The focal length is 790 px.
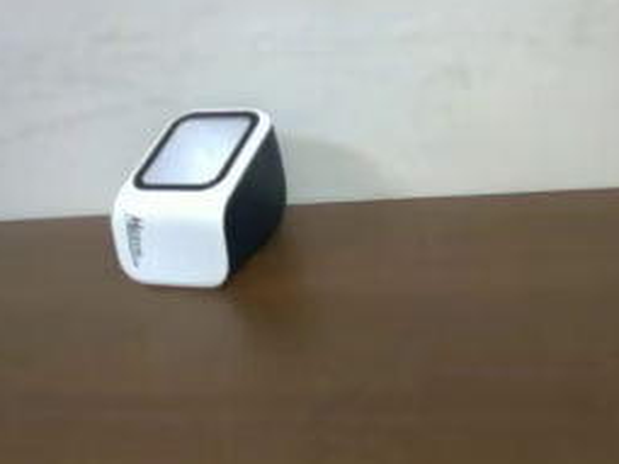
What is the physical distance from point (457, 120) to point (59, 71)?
320 mm

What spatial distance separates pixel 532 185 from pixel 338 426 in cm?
30.0

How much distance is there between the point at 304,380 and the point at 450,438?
100mm

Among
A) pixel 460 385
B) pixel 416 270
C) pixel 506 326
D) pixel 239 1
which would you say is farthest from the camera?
pixel 239 1

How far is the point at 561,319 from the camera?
1.435 feet

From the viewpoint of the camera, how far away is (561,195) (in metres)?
0.591

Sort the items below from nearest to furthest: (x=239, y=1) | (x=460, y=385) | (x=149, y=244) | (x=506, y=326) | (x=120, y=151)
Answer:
(x=460, y=385)
(x=506, y=326)
(x=149, y=244)
(x=239, y=1)
(x=120, y=151)

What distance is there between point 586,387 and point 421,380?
0.286ft

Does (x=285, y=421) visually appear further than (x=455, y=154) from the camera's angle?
No

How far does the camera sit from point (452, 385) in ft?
1.322

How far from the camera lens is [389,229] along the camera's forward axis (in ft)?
1.942

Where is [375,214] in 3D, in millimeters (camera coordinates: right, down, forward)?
(53, -13, 620)

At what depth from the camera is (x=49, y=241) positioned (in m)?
0.692

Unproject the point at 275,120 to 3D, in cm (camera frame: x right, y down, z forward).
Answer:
(-2.3, -8.7, 64.5)

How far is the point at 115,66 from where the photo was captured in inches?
26.11

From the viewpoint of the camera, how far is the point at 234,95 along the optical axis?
0.645 meters

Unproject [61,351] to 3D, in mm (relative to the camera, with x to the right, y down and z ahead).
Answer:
(-151, 75, 519)

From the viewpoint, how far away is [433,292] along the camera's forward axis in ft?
1.625

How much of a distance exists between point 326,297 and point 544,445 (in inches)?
7.96

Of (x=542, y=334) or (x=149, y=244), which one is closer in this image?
(x=542, y=334)

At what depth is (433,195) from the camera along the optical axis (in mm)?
636

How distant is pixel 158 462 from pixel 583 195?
1.206ft
